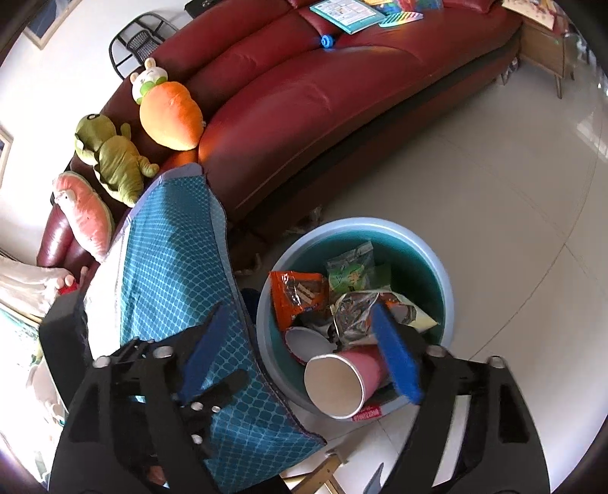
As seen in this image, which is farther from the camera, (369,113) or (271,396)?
(369,113)

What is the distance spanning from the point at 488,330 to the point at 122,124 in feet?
5.029

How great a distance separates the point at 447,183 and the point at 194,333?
2.728ft

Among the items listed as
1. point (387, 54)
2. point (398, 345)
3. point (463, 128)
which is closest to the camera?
point (398, 345)

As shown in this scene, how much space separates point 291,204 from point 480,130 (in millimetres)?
844

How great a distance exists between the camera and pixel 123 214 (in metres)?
0.882

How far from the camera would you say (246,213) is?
0.619 meters

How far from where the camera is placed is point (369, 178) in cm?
82.1

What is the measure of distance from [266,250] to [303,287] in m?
0.602

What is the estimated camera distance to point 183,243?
1.172ft

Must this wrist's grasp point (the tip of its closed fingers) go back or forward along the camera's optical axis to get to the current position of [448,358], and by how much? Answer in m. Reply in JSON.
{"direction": "back", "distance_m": 0.064}

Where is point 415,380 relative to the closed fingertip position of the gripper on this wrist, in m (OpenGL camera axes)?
(0.038, -0.010, 0.065)

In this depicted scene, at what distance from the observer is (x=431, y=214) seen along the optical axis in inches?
25.82

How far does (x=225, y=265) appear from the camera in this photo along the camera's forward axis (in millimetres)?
391

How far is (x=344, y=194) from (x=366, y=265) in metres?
0.600

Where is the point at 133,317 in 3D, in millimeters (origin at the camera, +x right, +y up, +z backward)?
(-311, -134, -335)

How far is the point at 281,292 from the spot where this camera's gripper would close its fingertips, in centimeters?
16.6

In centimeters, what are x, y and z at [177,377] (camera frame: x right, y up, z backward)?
(-4.4, -4.8, -6.5)

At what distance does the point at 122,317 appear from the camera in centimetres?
35.3

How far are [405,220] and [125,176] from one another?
1.047m

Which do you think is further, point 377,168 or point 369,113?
point 377,168

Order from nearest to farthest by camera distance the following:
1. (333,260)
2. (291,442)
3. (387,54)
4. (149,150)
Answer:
(291,442) < (333,260) < (387,54) < (149,150)

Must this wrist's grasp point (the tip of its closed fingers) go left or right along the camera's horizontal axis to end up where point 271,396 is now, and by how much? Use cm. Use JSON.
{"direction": "left", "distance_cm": 3.2}

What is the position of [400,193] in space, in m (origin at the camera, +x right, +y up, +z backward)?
(0.339, 0.173, -0.737)

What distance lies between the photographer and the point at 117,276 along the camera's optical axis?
1.491 ft

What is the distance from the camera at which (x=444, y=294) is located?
0.641 ft

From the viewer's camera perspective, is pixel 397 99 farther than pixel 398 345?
Yes
